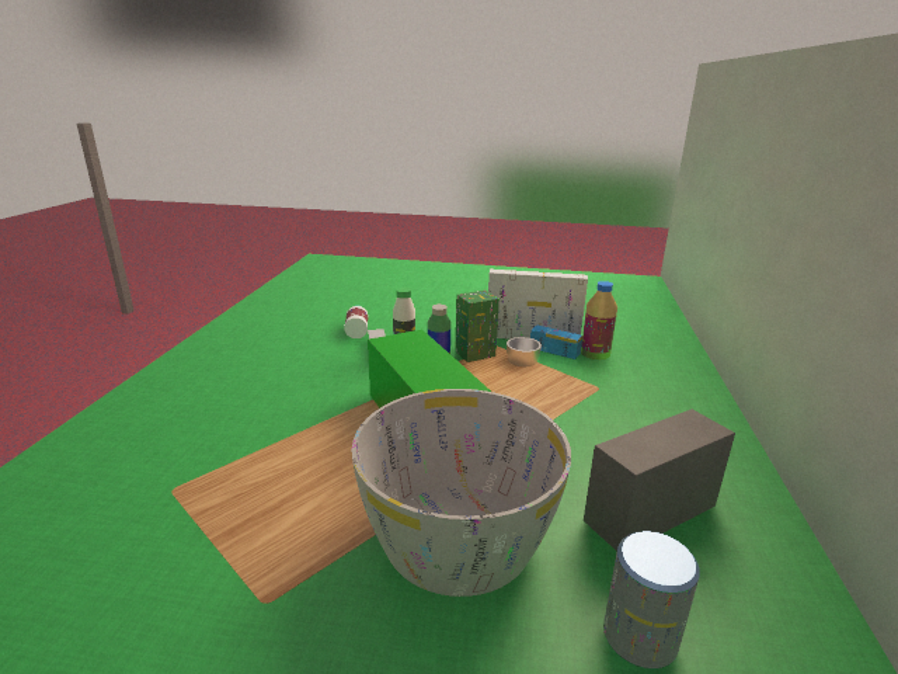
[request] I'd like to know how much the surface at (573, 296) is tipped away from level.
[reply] 90 degrees.
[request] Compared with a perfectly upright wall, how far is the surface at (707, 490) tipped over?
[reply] 0 degrees.
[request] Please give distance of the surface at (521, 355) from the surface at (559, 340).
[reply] 10.5 cm.
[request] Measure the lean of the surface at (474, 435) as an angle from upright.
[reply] 13 degrees.
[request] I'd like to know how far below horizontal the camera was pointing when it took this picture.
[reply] 24 degrees.
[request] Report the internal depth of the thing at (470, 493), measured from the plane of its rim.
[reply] 13.7 cm.
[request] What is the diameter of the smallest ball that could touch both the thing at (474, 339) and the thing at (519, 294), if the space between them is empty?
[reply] 4.9 cm.
